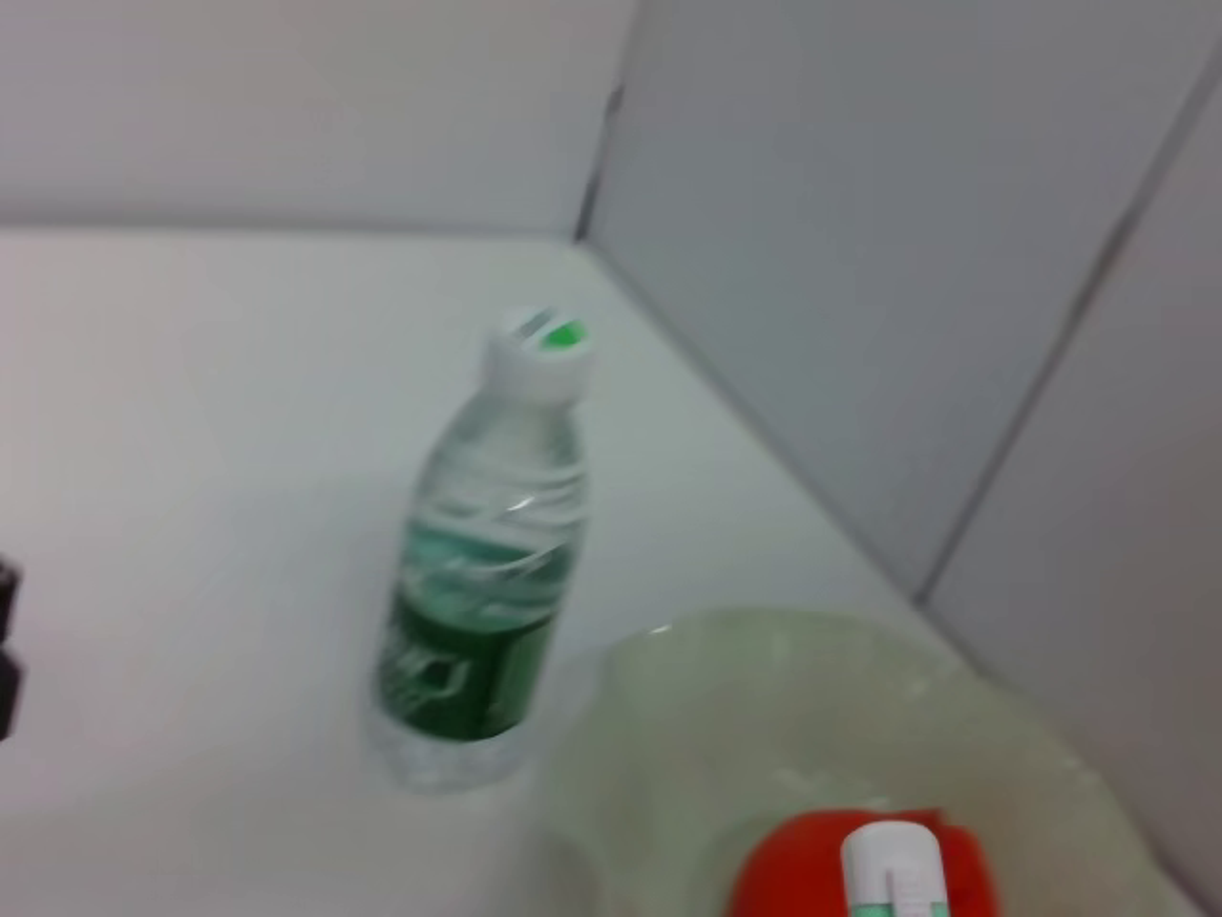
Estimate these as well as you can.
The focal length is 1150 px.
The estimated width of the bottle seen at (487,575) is 2 in.
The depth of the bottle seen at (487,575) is 15 in.
